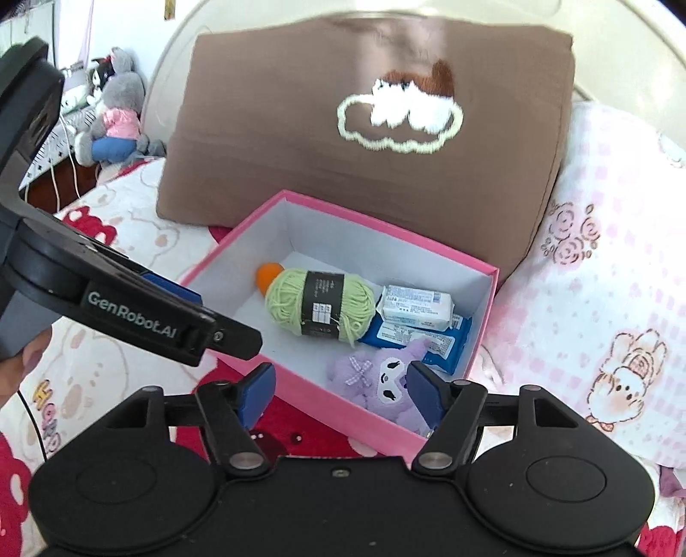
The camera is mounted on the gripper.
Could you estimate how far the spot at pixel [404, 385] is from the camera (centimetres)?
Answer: about 31.3cm
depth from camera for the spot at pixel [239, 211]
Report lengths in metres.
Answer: about 0.466m
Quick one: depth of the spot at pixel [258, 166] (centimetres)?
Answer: about 41.3cm
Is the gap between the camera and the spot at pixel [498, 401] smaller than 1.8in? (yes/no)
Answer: no
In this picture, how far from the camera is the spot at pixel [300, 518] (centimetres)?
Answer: about 4.2cm
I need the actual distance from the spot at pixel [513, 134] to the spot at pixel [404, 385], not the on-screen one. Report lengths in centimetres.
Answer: about 28.7cm
